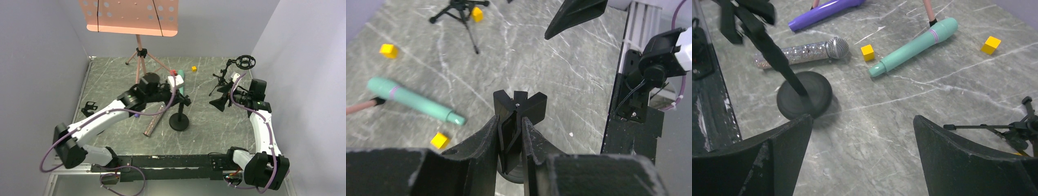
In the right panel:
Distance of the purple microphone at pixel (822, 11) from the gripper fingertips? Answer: Measured from the fingertips, the purple microphone at pixel (822, 11) is 0.436 meters away.
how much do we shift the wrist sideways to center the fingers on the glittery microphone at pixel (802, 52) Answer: The lateral move that lines the hand up with the glittery microphone at pixel (802, 52) is 0.151 meters left.
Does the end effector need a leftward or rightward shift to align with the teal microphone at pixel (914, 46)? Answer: Relative to the gripper, the teal microphone at pixel (914, 46) is on the right.
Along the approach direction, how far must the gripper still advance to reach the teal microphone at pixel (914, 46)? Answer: Only counting the approach direction, the teal microphone at pixel (914, 46) is forward of the fingertip plane by 0.264 meters.
